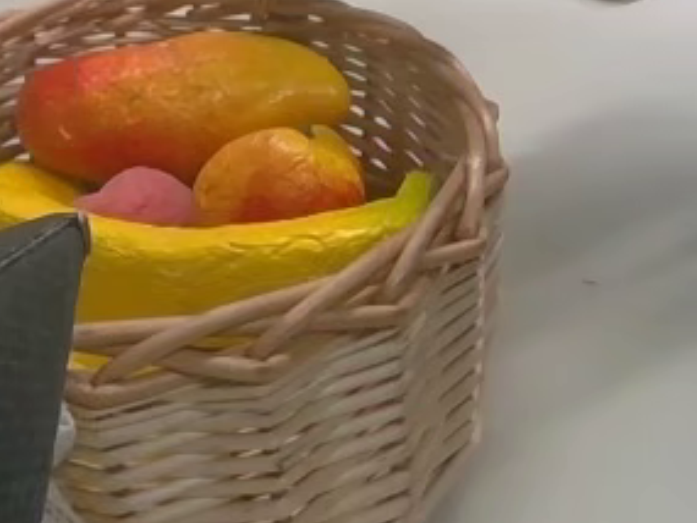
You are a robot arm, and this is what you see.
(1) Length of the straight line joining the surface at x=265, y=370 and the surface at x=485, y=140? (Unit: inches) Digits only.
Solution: 3.7
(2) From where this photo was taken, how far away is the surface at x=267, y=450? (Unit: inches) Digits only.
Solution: 8.6
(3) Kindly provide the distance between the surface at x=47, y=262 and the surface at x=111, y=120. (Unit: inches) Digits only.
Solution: 8.9
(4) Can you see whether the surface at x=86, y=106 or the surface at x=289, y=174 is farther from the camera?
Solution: surface at x=86, y=106
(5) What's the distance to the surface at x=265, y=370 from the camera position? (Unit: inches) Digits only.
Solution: 7.9
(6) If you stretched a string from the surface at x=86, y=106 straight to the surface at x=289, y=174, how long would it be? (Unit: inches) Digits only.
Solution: 3.4
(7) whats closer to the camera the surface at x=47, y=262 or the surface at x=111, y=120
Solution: surface at x=47, y=262
